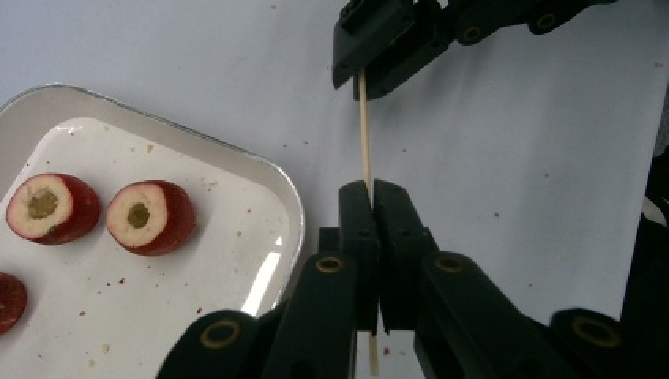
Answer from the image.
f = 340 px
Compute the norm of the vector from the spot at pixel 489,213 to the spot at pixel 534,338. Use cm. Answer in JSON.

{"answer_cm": 10.1}

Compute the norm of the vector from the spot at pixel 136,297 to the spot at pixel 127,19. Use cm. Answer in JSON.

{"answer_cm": 14.4}

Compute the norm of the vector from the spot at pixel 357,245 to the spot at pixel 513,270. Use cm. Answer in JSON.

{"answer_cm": 9.4}

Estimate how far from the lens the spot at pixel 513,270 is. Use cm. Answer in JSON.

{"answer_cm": 13.8}

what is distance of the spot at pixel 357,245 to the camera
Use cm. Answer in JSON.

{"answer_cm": 7.6}

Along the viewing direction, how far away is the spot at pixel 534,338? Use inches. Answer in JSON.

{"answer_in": 2.0}

